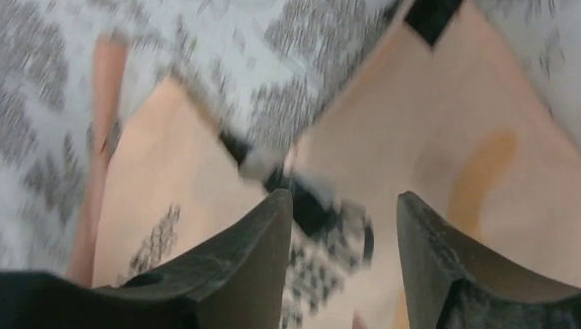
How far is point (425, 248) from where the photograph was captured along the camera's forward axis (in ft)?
0.310

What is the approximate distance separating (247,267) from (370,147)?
95 millimetres

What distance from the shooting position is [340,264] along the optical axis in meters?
0.182

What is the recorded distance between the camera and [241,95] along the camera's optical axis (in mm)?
204

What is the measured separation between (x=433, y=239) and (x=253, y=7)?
135mm

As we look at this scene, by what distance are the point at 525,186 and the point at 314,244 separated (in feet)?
0.283

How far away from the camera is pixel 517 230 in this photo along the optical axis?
157 millimetres

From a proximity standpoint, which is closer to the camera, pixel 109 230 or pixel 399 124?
pixel 399 124

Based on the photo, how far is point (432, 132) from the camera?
0.538 ft

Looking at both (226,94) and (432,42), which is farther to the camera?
(226,94)

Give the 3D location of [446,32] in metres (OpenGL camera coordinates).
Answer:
(0.059, 0.049, -0.157)

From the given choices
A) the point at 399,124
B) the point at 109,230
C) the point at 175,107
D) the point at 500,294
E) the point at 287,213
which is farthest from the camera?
the point at 109,230

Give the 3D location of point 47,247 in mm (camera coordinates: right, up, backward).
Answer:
(-147, -50, -289)

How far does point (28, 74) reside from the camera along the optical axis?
0.253 metres

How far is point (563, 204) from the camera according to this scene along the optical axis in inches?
5.94

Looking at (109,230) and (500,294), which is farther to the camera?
(109,230)

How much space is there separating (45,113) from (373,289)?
0.201 metres

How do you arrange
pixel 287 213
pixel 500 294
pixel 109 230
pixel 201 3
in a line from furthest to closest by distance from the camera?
pixel 109 230 > pixel 201 3 > pixel 287 213 > pixel 500 294

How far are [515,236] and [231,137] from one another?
132 mm

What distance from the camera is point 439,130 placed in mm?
163

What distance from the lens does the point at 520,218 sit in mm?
156

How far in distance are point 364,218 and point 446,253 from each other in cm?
8.9

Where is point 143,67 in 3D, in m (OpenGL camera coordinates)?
(-0.070, 0.047, -0.221)
